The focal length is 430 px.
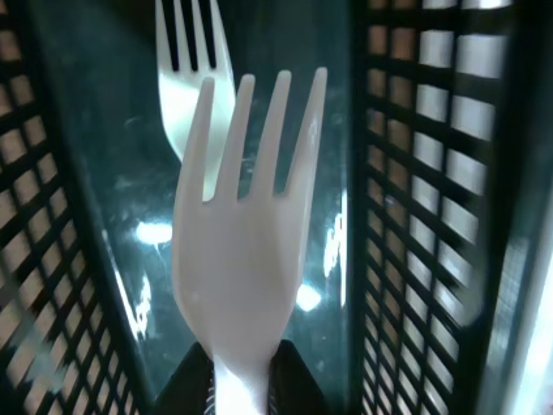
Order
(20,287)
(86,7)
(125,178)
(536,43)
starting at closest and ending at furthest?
1. (536,43)
2. (20,287)
3. (86,7)
4. (125,178)

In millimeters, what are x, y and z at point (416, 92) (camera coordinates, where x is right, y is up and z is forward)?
(35, 29, 112)

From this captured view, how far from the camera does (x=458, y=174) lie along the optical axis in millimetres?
101

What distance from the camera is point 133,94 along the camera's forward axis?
0.460 ft

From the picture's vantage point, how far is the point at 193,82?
137 mm

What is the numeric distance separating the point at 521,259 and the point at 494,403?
4.2 centimetres

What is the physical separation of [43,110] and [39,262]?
0.158ft

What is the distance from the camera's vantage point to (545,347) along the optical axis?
22.3 centimetres

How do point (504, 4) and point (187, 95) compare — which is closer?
point (504, 4)

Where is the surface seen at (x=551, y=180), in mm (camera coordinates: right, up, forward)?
(50, 5, 84)

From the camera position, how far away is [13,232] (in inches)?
4.11

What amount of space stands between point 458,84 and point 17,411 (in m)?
0.13

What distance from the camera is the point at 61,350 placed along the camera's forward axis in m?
0.12

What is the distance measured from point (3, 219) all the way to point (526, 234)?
0.12m

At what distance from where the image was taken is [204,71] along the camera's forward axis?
0.14m

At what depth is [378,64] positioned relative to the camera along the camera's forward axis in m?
0.13

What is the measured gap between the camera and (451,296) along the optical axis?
0.11 metres

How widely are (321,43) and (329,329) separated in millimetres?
126

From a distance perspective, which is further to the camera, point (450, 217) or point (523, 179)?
point (450, 217)

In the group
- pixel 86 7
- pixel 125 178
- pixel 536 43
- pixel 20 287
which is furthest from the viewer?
pixel 125 178

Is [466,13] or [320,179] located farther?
[320,179]

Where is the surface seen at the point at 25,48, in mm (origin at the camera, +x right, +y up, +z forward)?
(-74, 47, 118)
